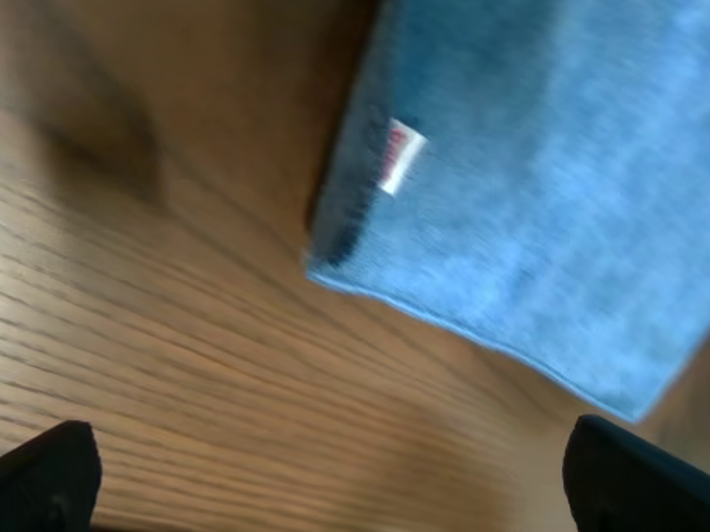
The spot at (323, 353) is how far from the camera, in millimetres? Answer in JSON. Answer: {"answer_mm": 189}
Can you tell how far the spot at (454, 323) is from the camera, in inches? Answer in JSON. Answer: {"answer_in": 8.2}
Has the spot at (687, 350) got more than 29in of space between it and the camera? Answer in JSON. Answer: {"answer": false}
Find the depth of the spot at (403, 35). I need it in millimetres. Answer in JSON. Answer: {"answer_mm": 148}
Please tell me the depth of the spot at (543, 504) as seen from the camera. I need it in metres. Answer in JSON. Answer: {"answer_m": 0.322}
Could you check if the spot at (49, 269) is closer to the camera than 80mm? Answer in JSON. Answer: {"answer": false}
